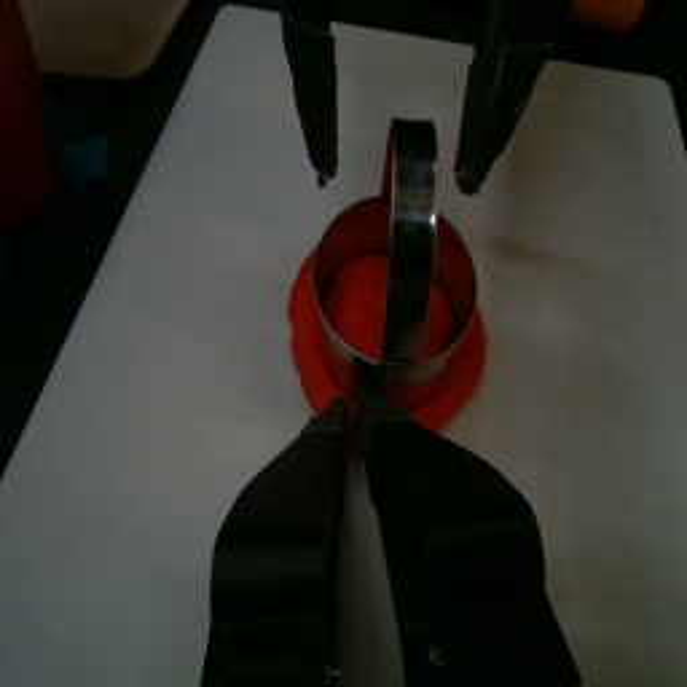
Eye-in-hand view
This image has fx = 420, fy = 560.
Q: I want to know how far the spot at pixel (135, 363) is from the camera. Give it in cm.
A: Approximately 16.3cm.
Q: Compute the norm of the vector from the spot at pixel (610, 175) to the spot at pixel (642, 371). Give it in cm.
A: Approximately 8.0cm.
Q: Not the pixel distance, the real one: how far is the spot at pixel (516, 352) from the spot at pixel (207, 623) in cm?
A: Approximately 13.0cm.
Q: So how far is the spot at pixel (159, 307) from the spot at pixel (135, 363) in cm?
A: Approximately 2.0cm.
Q: Please determine whether the spot at pixel (610, 175) is closer to the camera than the spot at pixel (642, 371).
A: No.
